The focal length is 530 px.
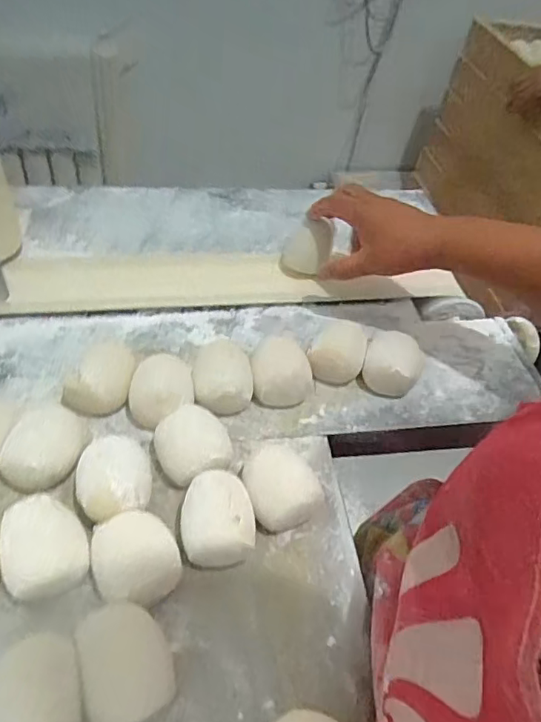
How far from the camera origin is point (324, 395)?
49.4cm

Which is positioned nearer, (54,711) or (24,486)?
(54,711)

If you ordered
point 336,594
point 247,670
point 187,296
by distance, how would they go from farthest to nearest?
1. point 187,296
2. point 336,594
3. point 247,670

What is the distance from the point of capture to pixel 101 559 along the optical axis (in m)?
0.347

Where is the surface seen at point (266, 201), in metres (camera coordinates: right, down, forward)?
(-0.005, -0.206, 0.694)

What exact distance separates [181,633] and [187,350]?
25.7 centimetres

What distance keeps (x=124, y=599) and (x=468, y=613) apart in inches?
7.97

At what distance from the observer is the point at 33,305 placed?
0.530 m

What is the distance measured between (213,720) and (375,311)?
0.402 meters

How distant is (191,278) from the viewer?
22.46 inches

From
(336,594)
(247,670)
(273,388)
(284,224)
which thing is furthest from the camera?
(284,224)

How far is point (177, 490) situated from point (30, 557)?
113 mm

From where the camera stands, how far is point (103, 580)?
0.343 metres

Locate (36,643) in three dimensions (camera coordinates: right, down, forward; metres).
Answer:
(-0.137, 0.165, 0.313)

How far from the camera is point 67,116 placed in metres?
1.154

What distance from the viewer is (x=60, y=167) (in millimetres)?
1248

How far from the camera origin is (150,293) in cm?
55.0

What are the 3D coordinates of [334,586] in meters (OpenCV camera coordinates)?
(0.046, 0.163, 0.387)

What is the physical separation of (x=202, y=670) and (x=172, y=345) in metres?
0.287

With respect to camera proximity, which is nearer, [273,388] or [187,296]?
[273,388]

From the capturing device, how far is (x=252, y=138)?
1.174 meters

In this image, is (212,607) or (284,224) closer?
(212,607)

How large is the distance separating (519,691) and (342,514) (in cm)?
22.4
